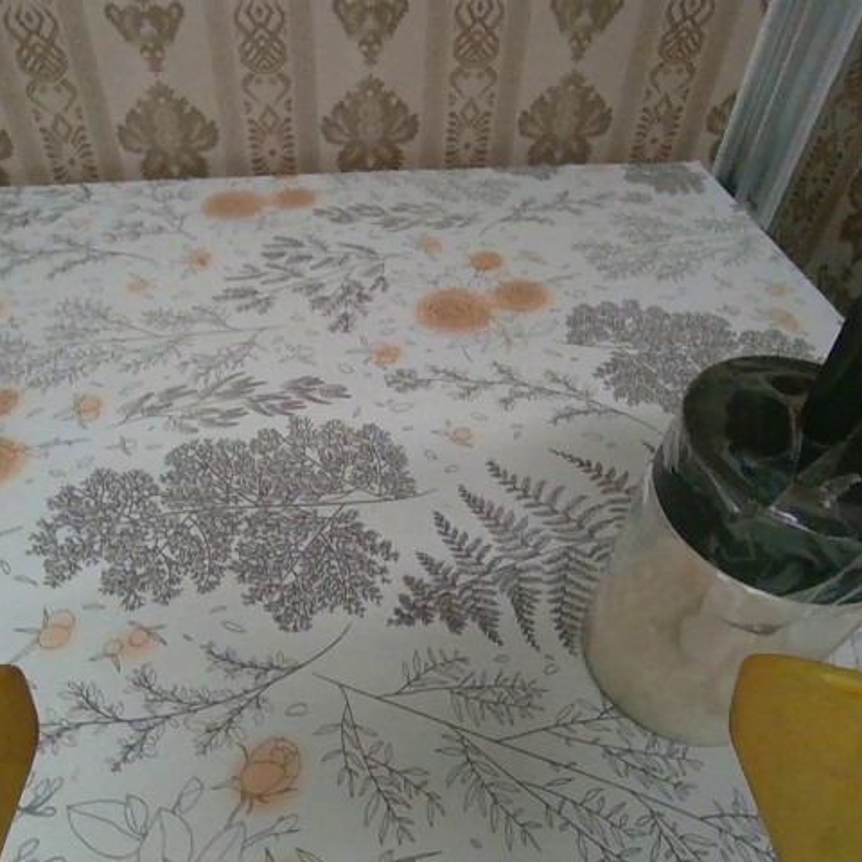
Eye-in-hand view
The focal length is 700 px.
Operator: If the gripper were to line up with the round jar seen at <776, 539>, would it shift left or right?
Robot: Right, I think.
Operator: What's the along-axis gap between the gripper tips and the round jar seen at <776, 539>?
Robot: 2 inches ahead.
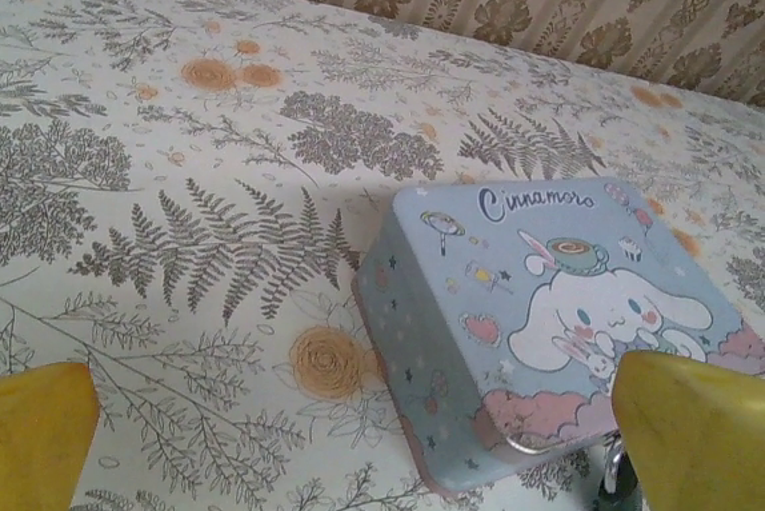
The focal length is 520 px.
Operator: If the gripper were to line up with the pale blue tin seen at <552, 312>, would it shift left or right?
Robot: Right, I think.
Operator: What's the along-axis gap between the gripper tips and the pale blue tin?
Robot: 5 inches ahead.
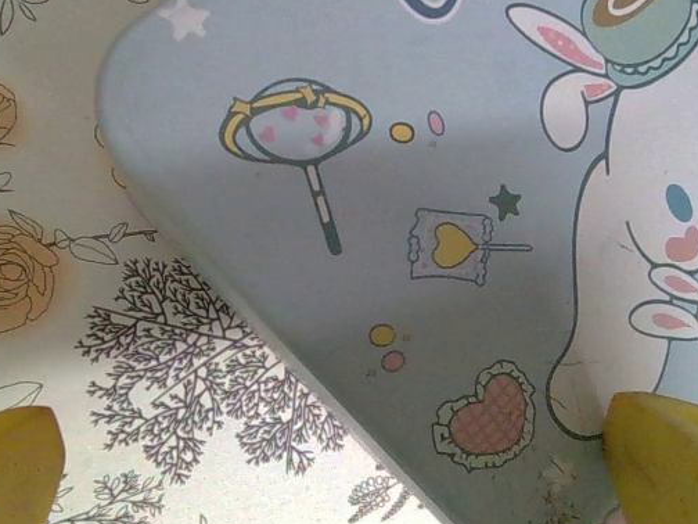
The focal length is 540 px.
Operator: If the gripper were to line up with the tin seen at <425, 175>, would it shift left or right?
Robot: Right, I think.
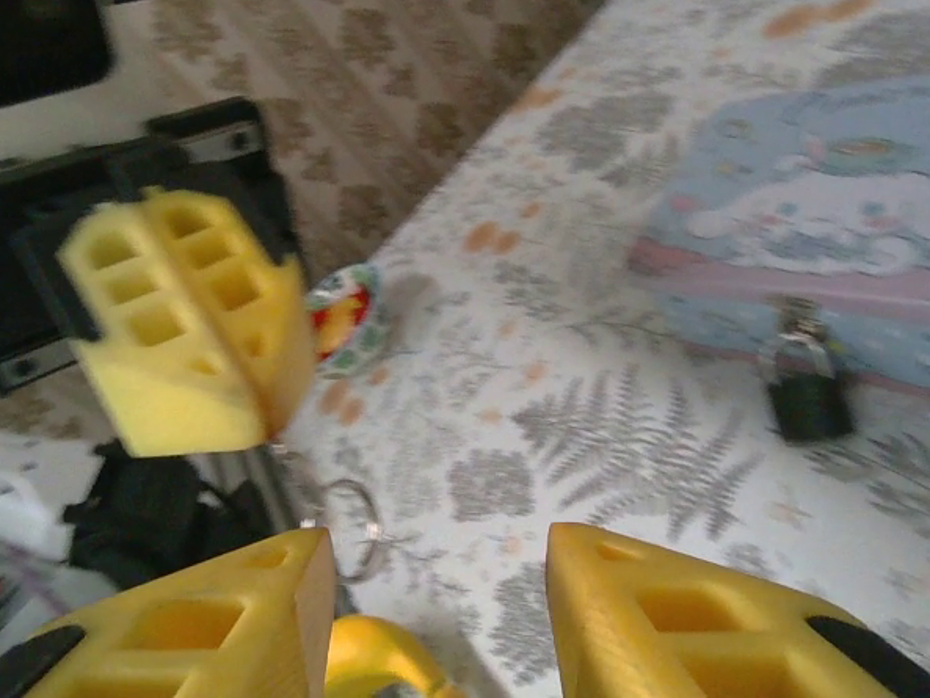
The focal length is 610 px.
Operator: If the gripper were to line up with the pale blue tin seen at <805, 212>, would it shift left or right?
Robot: Right, I think.
